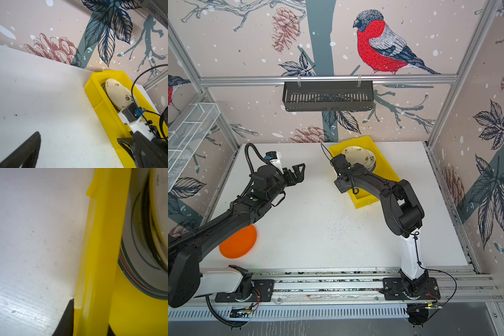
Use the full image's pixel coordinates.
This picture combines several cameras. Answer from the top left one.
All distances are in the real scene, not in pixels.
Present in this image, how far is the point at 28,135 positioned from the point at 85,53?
0.388 m

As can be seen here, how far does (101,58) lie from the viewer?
20.68 inches

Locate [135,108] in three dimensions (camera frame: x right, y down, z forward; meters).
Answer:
(0.128, 0.056, 0.232)

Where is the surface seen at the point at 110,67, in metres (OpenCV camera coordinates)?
(0.171, -0.095, 0.589)

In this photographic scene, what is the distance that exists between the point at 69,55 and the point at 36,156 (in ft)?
1.432

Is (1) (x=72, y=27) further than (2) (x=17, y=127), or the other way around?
(1) (x=72, y=27)

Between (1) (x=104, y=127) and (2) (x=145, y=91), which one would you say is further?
(2) (x=145, y=91)

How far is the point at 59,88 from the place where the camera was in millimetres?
379

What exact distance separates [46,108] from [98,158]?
0.217 meters

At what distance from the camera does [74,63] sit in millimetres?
517

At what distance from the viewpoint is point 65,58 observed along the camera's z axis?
19.11 inches

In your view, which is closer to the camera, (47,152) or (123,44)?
(47,152)

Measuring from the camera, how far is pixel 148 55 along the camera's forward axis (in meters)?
0.557

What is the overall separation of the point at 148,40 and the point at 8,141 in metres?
0.669

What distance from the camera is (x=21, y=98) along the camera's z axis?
295 millimetres

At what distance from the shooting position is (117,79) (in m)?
0.511

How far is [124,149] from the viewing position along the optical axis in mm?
281

